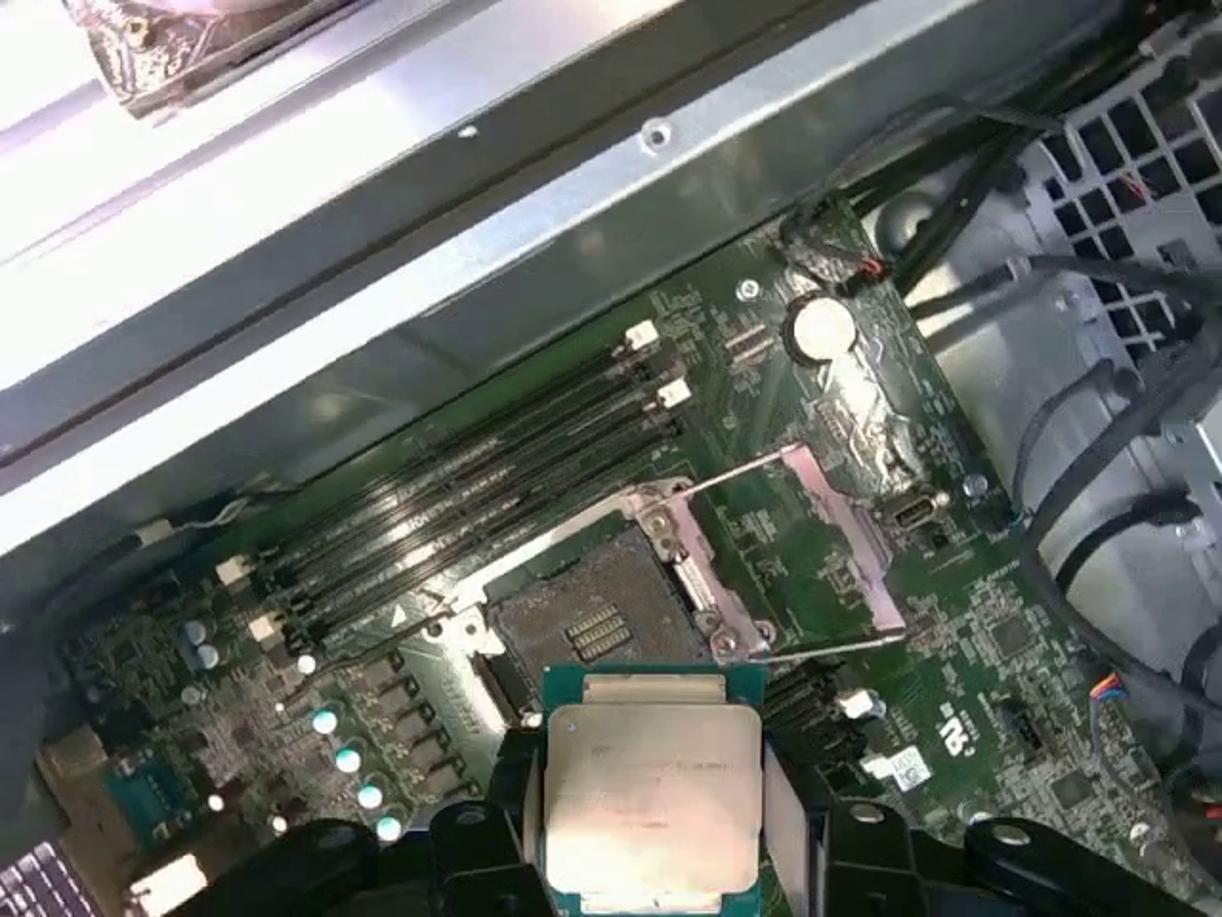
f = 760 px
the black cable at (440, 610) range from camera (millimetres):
254
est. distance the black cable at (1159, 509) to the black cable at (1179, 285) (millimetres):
86
